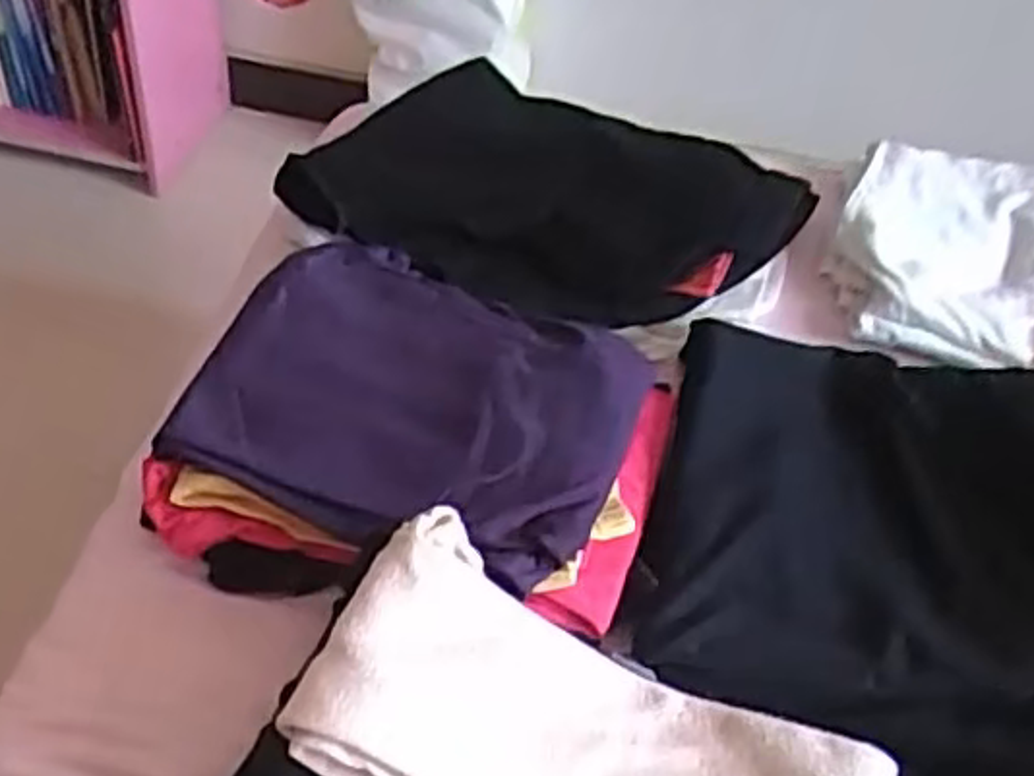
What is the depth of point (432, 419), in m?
0.624
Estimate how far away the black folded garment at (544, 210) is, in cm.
79.1
